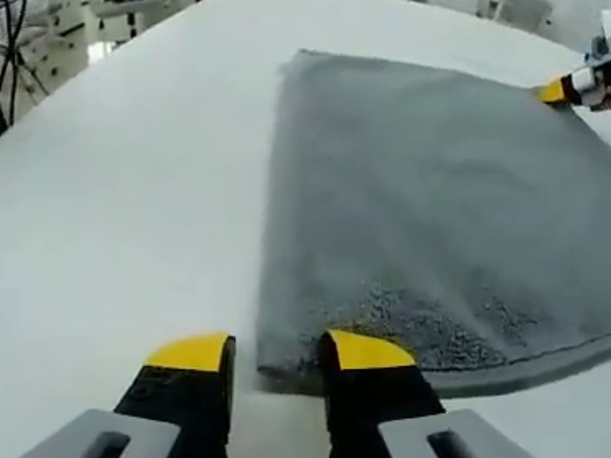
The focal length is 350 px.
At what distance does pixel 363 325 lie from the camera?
138mm

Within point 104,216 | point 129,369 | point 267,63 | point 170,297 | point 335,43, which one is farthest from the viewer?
point 335,43

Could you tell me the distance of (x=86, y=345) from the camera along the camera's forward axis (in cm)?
11.7

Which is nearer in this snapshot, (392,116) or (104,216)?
(104,216)

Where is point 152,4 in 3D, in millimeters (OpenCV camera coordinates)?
(-1062, -1509, 1863)

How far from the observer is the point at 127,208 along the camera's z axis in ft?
0.564

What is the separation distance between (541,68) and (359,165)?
0.574 meters

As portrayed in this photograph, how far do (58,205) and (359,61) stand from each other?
1.098ft

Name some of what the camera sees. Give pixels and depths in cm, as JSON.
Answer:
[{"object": "white table", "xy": [58, 221], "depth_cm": 15.8}, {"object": "grey towel", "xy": [470, 205], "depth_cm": 19.9}]

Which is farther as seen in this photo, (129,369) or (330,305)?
(330,305)

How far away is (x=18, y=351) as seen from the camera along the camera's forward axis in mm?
106

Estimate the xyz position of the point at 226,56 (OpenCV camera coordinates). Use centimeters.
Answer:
(-8.6, -18.5, 34.0)

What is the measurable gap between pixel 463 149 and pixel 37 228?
0.965 feet

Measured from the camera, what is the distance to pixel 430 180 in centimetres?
21.4

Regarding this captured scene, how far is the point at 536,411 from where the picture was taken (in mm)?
111

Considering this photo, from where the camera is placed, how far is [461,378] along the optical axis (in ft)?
0.404

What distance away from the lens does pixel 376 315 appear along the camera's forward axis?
14.2cm

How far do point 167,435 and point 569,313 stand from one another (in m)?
0.188
